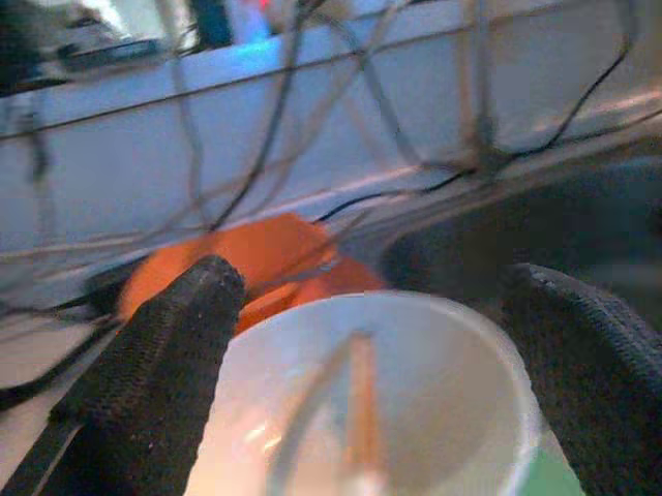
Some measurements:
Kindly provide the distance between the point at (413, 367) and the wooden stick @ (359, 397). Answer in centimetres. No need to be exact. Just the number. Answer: 5
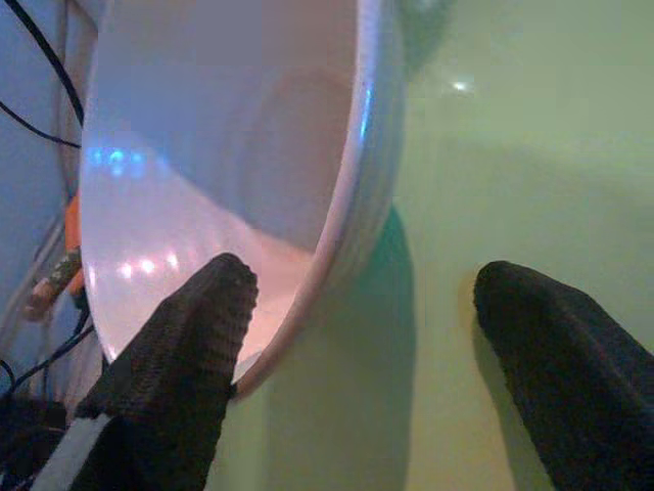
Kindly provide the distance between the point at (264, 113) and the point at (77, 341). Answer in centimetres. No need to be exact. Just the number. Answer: 42
